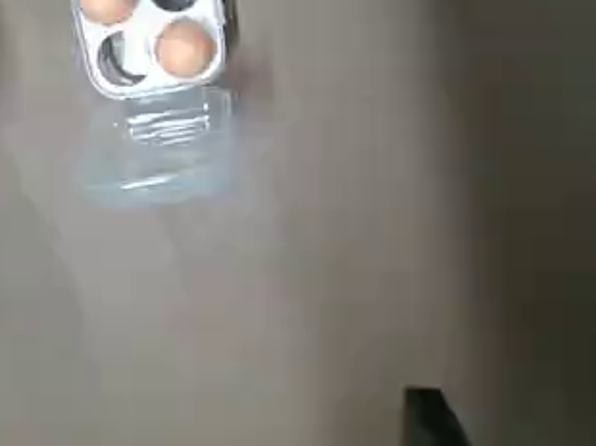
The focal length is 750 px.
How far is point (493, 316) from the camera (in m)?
0.611
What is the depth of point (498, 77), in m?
0.562
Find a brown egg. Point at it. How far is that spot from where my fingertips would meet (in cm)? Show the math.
Where the fingertips would meet: at (188, 398), depth ≈ 15.6 cm
Brown egg: at (183, 45), depth ≈ 52.8 cm
Forward = object depth - fingertip depth = 52.8 - 15.6 = 37.2 cm
Right of the fingertips ≈ -2.3 cm
Down from the fingertips ≈ -12.9 cm
Straight-line distance = sqrt(forward^2 + right^2 + down^2) = sqrt(37.2^2 + (-2.3)^2 + (-12.9)^2) = 39.4 cm
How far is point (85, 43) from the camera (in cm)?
55.6
